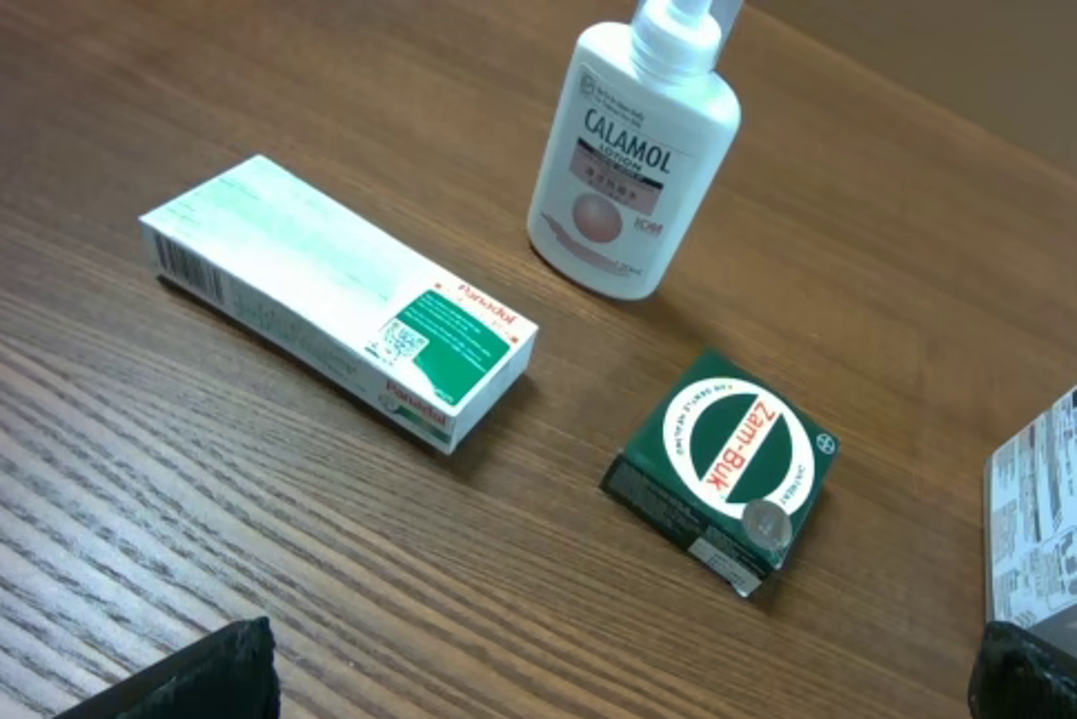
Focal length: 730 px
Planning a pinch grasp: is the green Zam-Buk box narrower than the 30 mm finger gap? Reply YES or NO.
NO

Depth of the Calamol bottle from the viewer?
Roughly 239 mm from the viewpoint.

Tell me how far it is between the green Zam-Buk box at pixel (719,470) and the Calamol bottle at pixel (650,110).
~122 mm

